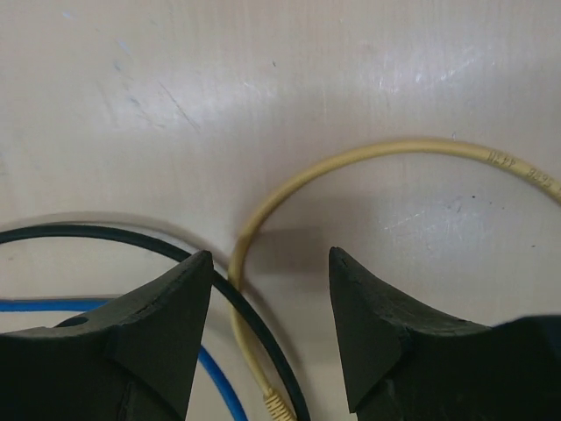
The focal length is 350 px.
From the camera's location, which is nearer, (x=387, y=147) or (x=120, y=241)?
(x=387, y=147)

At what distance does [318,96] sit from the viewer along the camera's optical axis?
150mm

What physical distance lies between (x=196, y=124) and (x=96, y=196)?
6.6cm

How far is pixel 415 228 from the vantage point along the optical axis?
0.519 ft

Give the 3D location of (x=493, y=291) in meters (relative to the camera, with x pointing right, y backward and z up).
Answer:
(0.099, -0.160, -0.037)

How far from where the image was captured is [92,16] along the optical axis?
154mm

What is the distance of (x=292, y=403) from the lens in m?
0.181

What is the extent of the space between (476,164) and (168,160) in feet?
0.456

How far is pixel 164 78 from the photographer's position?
156 millimetres

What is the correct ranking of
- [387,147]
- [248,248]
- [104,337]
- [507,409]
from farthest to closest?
[248,248] > [387,147] > [104,337] > [507,409]

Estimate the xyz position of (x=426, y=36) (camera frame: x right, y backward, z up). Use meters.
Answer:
(0.058, -0.138, 0.071)

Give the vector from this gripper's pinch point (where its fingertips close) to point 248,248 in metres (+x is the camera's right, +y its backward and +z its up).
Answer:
(-0.011, -0.022, 0.002)

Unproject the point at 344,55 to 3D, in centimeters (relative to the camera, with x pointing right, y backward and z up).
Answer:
(2.6, -14.4, 6.6)

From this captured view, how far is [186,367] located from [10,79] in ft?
0.532

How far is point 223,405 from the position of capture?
0.197 m

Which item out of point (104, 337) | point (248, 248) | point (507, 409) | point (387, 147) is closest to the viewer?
point (507, 409)

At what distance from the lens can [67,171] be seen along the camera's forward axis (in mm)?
174

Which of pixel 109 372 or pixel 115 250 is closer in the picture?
pixel 109 372

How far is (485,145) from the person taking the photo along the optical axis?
0.478 feet

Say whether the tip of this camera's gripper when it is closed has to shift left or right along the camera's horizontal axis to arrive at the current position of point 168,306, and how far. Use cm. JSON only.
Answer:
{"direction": "left", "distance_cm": 2.6}

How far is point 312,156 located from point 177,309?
0.089m

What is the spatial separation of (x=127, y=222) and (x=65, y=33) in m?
0.091

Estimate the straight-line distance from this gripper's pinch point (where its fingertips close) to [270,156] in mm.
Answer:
46

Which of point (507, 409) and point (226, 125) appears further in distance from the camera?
point (226, 125)

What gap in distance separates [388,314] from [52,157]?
0.177 m

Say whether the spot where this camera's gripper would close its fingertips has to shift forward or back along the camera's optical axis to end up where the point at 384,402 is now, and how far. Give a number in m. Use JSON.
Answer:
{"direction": "back", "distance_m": 0.076}

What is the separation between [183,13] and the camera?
14.8 cm
